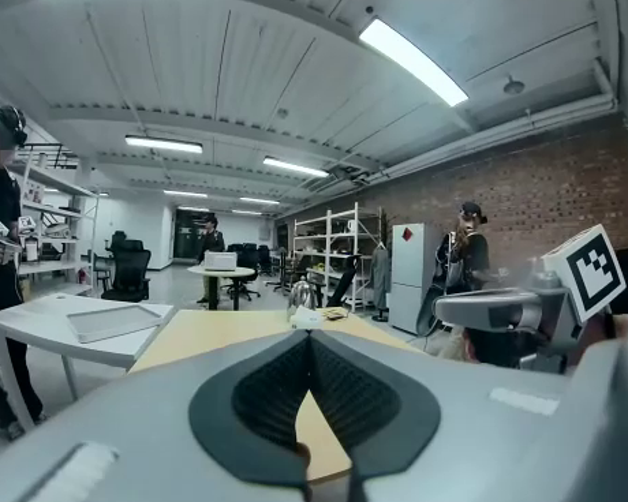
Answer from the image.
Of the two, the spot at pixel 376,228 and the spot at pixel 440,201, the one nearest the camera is the spot at pixel 440,201.
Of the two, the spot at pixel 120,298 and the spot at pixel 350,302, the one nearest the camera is the spot at pixel 120,298.
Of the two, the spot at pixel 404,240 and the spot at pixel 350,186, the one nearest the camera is the spot at pixel 404,240.
